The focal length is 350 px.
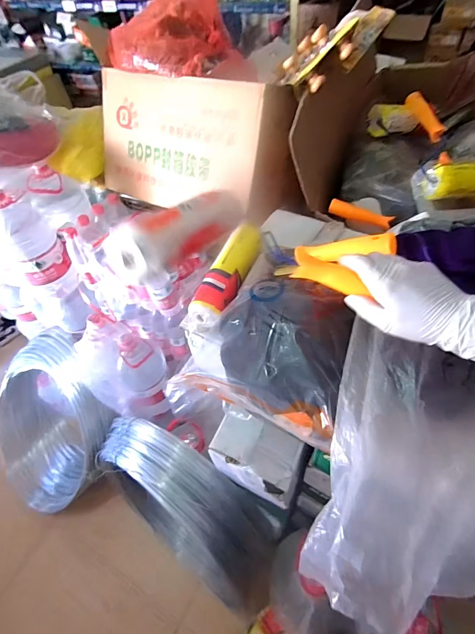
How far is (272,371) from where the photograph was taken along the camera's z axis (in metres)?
0.47

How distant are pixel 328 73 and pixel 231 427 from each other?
79.1 cm

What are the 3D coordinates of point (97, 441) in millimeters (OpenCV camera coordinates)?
(-463, 412, 1144)

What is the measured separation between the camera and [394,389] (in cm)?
38.9

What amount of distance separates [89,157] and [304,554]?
46.88 inches

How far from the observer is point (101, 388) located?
1.01m

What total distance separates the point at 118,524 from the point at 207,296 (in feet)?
3.89

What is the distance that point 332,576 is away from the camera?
1.085 feet

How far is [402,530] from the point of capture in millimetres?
340

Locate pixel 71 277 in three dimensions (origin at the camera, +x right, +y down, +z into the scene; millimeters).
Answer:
(-506, -120, 1054)

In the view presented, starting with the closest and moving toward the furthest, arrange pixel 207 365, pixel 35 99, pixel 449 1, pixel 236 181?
pixel 207 365 < pixel 236 181 < pixel 35 99 < pixel 449 1

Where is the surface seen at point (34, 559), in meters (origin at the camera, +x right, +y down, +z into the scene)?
(-0.754, 0.902, 1.289)

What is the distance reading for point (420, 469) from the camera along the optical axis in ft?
1.21

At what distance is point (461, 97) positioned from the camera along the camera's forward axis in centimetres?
91.2

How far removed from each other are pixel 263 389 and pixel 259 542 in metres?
0.60

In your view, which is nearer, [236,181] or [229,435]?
[229,435]

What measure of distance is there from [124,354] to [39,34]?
7.216ft

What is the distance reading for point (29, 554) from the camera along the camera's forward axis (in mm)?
1301

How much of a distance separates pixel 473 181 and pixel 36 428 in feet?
5.38

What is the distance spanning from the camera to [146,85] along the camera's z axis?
850mm

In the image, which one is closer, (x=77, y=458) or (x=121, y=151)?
(x=121, y=151)

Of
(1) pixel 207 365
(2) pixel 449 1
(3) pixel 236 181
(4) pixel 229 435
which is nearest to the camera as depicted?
(1) pixel 207 365

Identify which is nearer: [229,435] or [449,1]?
[229,435]
